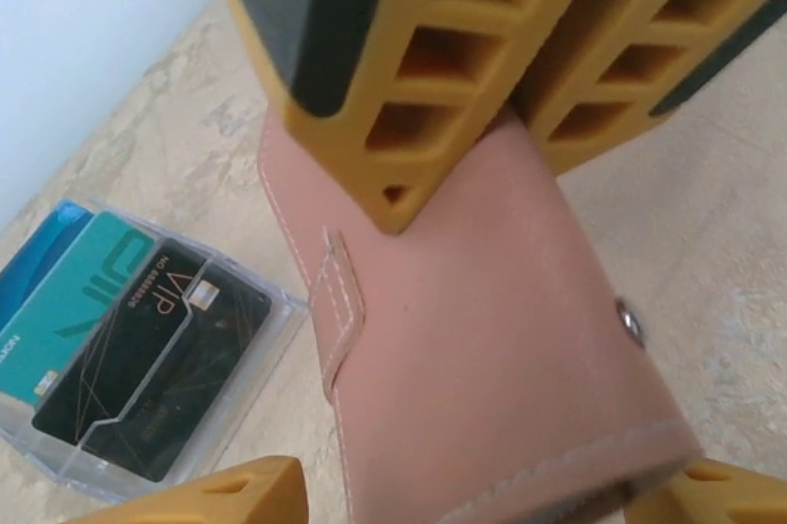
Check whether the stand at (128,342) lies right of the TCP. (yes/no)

no

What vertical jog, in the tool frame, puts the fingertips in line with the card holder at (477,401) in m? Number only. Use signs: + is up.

+0.030

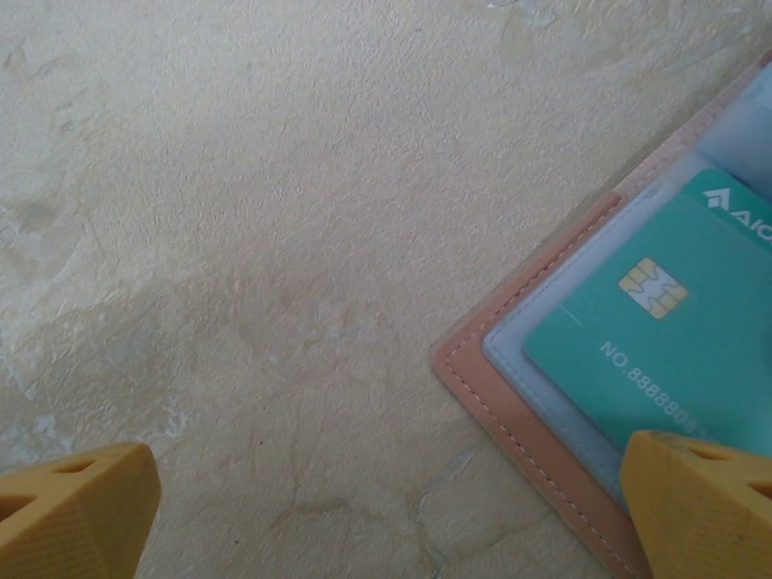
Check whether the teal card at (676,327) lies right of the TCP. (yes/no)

yes

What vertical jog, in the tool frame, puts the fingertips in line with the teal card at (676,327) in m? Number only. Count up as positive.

+0.023

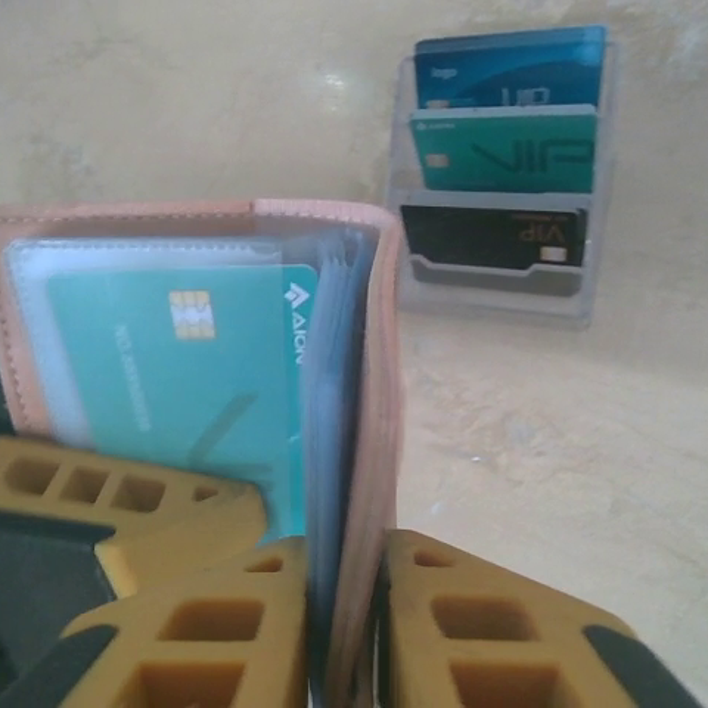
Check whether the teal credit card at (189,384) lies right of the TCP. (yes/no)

no

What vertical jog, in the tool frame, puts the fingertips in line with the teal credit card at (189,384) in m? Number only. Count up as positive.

+0.009

